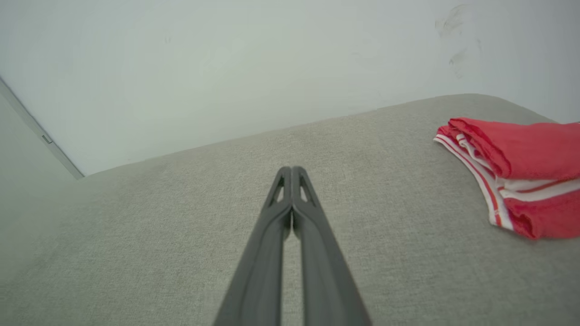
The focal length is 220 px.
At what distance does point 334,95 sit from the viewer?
651mm

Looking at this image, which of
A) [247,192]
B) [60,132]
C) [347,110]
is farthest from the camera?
[60,132]

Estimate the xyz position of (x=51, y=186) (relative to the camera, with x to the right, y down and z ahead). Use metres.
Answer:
(-0.940, 0.107, 0.834)

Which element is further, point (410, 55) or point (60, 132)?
point (60, 132)

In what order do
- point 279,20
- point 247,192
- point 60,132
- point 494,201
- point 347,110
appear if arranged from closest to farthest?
point 494,201
point 247,192
point 279,20
point 347,110
point 60,132

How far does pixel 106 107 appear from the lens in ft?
2.440

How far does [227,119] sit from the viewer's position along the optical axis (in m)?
0.721

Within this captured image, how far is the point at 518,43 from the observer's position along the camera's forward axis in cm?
53.6

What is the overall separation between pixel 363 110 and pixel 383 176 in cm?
44.3

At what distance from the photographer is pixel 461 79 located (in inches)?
23.45

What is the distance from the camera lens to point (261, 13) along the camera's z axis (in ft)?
1.842

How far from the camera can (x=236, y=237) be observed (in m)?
0.250

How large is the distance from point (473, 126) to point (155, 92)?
2.622 feet

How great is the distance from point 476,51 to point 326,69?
389mm

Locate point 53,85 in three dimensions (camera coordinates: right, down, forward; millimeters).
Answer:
(-805, -255, 720)

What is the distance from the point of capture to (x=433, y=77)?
23.66 inches

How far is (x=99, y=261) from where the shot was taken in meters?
0.275

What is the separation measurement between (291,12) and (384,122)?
379 mm

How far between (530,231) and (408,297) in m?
0.114

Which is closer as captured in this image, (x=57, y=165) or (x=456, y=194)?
(x=456, y=194)

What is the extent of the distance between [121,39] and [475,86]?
3.341 feet

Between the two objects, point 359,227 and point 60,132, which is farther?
point 60,132

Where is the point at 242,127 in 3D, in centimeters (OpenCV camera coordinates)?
(-15.3, -10.7, 73.1)
